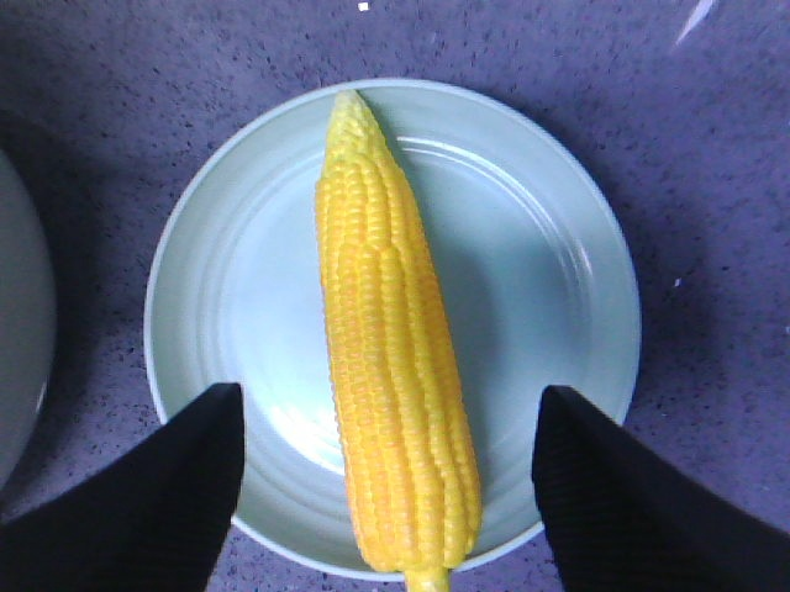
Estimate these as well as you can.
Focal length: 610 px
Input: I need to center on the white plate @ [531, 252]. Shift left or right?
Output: Right for the white plate @ [531, 252].
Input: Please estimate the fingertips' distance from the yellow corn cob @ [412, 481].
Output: Estimated at 9.7 centimeters.
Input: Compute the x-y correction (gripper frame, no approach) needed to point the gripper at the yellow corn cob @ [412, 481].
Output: The gripper should go 0.6 centimeters right and 6.9 centimeters down.
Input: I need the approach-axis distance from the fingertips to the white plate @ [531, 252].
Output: The white plate @ [531, 252]: 13.8 centimeters.
